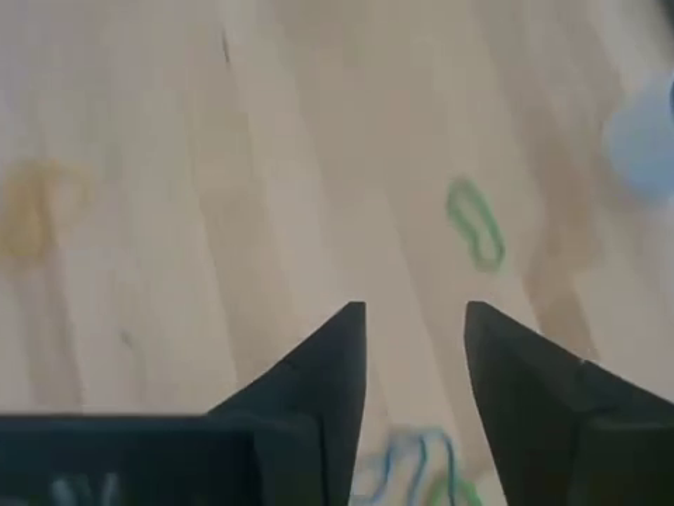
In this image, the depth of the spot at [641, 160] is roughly 38.9 centimetres.
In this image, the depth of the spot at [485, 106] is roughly 40.6 centimetres.
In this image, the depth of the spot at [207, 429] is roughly 3.6 centimetres.
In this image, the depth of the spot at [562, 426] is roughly 6.3 centimetres.
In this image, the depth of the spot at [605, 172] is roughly 41.6 centimetres.
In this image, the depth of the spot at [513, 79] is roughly 42.0 centimetres.
